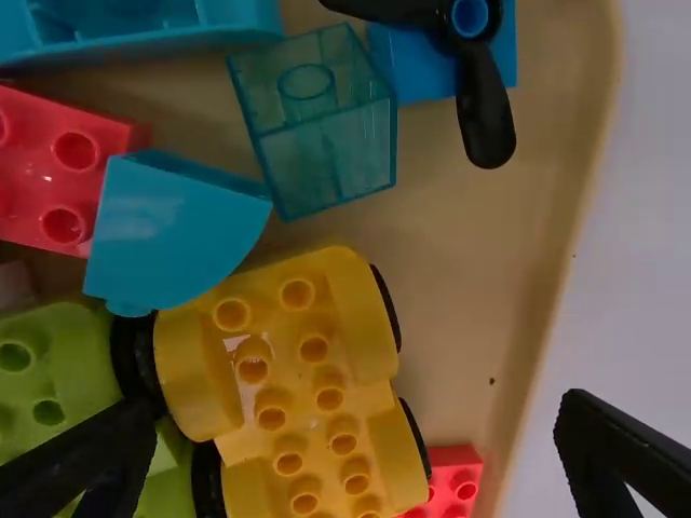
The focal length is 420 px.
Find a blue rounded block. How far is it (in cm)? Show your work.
Pixel: (172, 232)
Edges: (95, 224), (247, 255)
Apparent size = √((247 - 95)² + (255 - 224)²) = 155 px
Actual size ≈ 3.2 cm
Distance = focal length × actual size / apparent size = 420 × 3.2 / 155 = 8.7 cm
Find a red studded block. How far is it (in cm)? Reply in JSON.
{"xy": [70, 172], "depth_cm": 9.2}
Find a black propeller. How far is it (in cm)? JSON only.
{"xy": [485, 109], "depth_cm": 9.8}
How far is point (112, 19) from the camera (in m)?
0.089
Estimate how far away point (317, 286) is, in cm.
11.1
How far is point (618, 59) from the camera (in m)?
0.133
